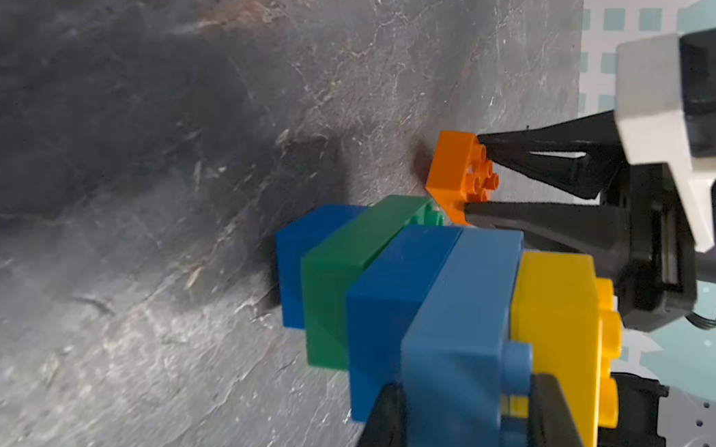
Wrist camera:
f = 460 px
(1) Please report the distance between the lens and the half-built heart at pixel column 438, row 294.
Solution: 0.101 meters.
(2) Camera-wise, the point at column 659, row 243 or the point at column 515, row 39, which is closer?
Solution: The point at column 659, row 243.
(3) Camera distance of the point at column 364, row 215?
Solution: 0.162 meters.
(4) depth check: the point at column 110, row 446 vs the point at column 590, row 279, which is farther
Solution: The point at column 110, row 446.
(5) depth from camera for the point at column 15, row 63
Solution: 0.101 meters.
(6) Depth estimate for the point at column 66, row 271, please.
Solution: 0.117 meters.
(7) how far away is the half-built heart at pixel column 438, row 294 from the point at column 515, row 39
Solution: 0.301 meters.
